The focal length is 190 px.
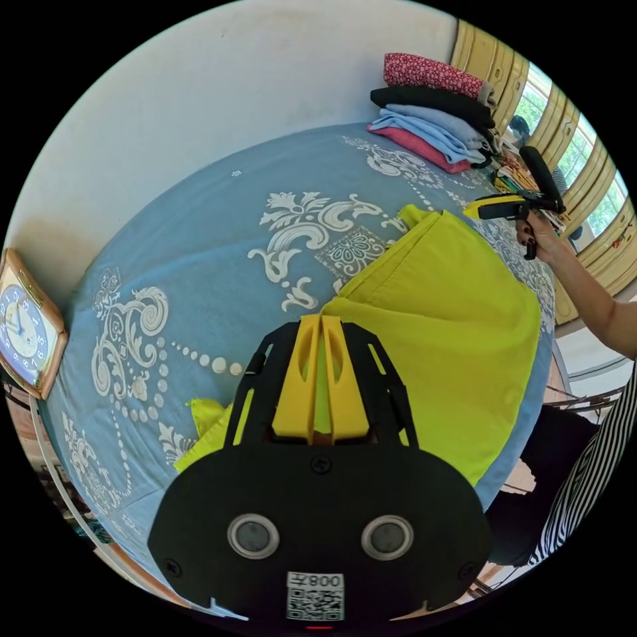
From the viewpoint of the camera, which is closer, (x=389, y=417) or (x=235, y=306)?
(x=389, y=417)

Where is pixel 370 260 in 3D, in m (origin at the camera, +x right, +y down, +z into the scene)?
(0.073, -0.096, 0.269)

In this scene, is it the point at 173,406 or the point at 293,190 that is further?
the point at 293,190

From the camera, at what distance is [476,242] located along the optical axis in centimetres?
27.9

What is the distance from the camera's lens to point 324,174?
0.33m

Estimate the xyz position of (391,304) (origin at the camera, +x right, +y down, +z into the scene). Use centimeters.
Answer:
(9.0, -2.5, 23.5)

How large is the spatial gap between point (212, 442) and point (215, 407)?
0.127 feet

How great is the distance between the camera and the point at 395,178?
13.83 inches

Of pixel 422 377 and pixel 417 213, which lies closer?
pixel 422 377

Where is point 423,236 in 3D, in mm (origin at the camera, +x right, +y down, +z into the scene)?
(162, -140, 256)

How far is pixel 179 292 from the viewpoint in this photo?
0.23 metres

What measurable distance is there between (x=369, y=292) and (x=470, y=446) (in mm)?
263

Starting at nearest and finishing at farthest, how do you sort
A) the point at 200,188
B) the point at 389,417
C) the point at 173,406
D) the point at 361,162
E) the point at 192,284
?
the point at 389,417 < the point at 173,406 < the point at 192,284 < the point at 200,188 < the point at 361,162

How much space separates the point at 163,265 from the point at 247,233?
0.528 feet

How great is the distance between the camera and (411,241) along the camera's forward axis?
0.26 meters

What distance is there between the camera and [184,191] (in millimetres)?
297

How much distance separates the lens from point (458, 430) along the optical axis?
18.7cm

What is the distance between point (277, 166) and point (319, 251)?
0.917ft

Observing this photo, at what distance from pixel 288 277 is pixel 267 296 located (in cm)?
4.0

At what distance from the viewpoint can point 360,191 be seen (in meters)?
0.32

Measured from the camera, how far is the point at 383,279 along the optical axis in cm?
24.1

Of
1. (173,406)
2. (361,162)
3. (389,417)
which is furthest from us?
(361,162)

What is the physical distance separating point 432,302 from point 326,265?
15.9 cm
